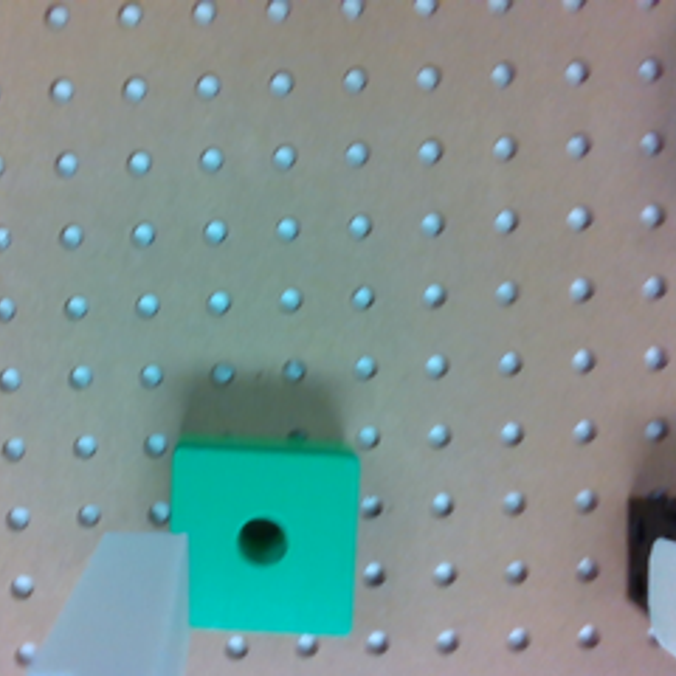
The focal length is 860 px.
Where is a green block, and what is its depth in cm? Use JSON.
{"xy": [266, 508], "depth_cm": 27.7}
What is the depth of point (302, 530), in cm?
27.8
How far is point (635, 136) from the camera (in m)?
0.299
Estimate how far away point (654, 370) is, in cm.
30.4
